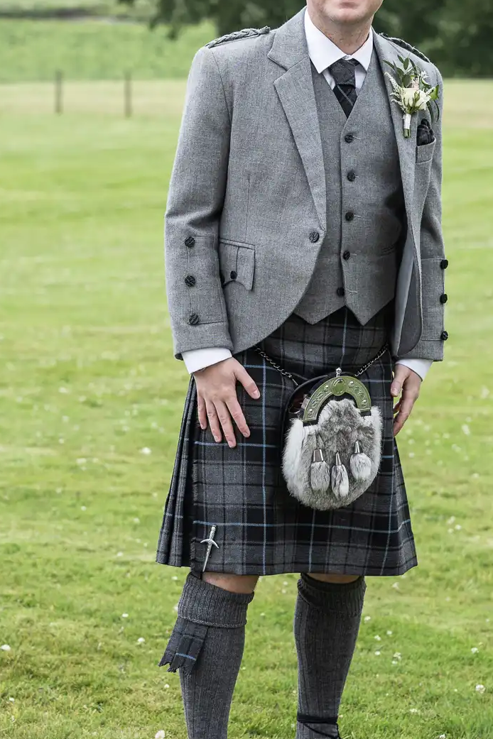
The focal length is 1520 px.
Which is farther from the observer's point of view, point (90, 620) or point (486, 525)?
point (486, 525)

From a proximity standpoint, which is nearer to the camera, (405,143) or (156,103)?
(405,143)

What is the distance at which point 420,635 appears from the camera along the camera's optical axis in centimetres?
561

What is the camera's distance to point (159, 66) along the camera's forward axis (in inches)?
2310

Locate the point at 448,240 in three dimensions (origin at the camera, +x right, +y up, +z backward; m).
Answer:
(2.40, 1.53, -17.98)

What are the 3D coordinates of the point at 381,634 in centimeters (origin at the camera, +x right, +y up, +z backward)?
(49, -97, -562)

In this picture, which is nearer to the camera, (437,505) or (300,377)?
(300,377)

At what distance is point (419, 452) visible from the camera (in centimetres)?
852

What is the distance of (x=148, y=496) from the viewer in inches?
292

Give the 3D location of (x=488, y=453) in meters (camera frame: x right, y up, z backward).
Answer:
(1.35, -0.47, -8.51)

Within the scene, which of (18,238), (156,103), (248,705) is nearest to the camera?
(248,705)

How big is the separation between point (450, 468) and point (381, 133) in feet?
14.6

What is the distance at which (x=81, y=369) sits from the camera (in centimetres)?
1055

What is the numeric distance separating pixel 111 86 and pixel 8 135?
13.5 m

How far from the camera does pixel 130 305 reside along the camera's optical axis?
13.3 metres

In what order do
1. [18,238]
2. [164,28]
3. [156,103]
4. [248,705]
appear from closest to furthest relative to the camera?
[248,705], [18,238], [156,103], [164,28]

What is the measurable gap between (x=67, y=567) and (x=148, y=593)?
0.43m

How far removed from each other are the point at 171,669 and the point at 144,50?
60.8 m

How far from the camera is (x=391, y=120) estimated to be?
3.93 meters

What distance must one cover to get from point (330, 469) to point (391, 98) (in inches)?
38.6

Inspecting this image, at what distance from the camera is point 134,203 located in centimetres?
2142

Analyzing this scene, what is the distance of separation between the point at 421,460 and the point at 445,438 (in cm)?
53

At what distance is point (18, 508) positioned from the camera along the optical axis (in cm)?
714
